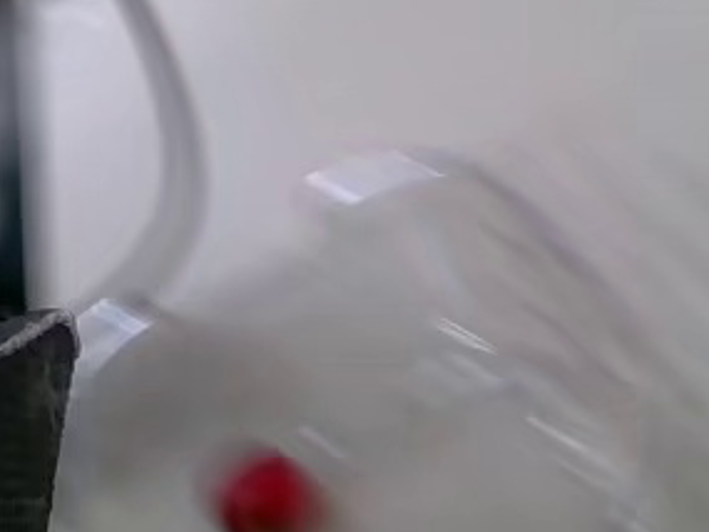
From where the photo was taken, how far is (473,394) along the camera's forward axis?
0.989 ft

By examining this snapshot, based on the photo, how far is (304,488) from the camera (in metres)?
0.30

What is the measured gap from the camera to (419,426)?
0.30 metres

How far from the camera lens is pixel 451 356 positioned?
31.2 centimetres

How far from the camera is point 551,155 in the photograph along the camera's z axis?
1.152ft

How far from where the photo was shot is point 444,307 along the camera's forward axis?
32.6 centimetres

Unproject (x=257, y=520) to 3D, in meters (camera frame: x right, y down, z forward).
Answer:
(-0.029, 0.077, 0.293)

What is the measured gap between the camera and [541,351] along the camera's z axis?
0.30 m

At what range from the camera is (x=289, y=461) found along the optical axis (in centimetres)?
30.7

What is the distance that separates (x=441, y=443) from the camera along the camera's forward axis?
11.60 inches
